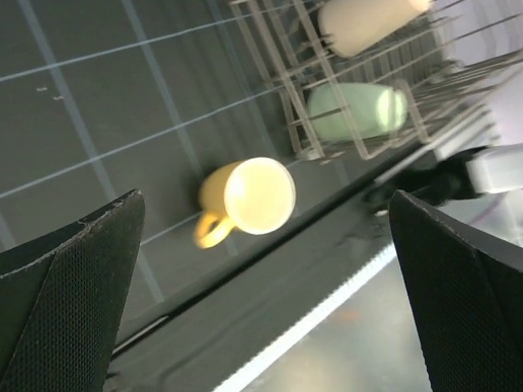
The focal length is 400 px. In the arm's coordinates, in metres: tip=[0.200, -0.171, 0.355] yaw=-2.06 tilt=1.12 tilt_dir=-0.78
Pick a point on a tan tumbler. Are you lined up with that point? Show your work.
Tan tumbler: pixel (363, 15)
Spot straight below the gripper: (109, 212)
Gap right in the image ≈ 0.274 m
Gap up in the image ≈ 0.252 m
Image right, in the arm's axes = (cos(yaw), sin(yaw)) = (cos(-2.06), sin(-2.06)) = (-0.470, -0.883)
Image up, in the arm's axes = (-sin(yaw), cos(yaw)) = (0.883, -0.470)
Move = gap right · image right + gap up · image up = 0.274 · (-0.470, -0.883) + 0.252 · (0.883, -0.470) = (0.094, -0.360) m
Target = tip + move = (0.200, -0.171) + (0.094, -0.360) = (0.294, -0.531) m
Distance to move = √(0.094² + (-0.360)²) = 0.372 m
Lined up (within 0.02 m)? 0.372 ≥ 0.02, so no
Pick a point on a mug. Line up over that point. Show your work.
Mug: pixel (246, 196)
Spot straight below the gripper: (109, 212)
Gap right in the image ≈ 0.131 m
Gap up in the image ≈ 0.018 m
Image right, in the arm's axes = (cos(yaw), sin(yaw)) = (cos(-2.06), sin(-2.06)) = (-0.470, -0.883)
Image up, in the arm's axes = (-sin(yaw), cos(yaw)) = (0.883, -0.470)
Move = gap right · image right + gap up · image up = 0.131 · (-0.470, -0.883) + 0.018 · (0.883, -0.470) = (-0.046, -0.124) m
Target = tip + move = (0.200, -0.171) + (-0.046, -0.124) = (0.154, -0.295) m
Distance to move = √((-0.046)² + (-0.124)²) = 0.132 m
Lined up before the move (within 0.02 m)? 0.132 ≥ 0.02, so no
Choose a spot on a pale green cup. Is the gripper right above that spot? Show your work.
Pale green cup: pixel (377, 116)
Spot straight below the gripper: (109, 212)
Gap right in the image ≈ 0.259 m
Gap up in the image ≈ 0.109 m
Image right, in the arm's axes = (cos(yaw), sin(yaw)) = (cos(-2.06), sin(-2.06)) = (-0.470, -0.883)
Image up, in the arm's axes = (-sin(yaw), cos(yaw)) = (0.883, -0.470)
Move = gap right · image right + gap up · image up = 0.259 · (-0.470, -0.883) + 0.109 · (0.883, -0.470) = (-0.025, -0.280) m
Target = tip + move = (0.200, -0.171) + (-0.025, -0.280) = (0.175, -0.451) m
Distance to move = √((-0.025)² + (-0.280)²) = 0.281 m
Lined up (within 0.02 m)? 0.281 ≥ 0.02, so no
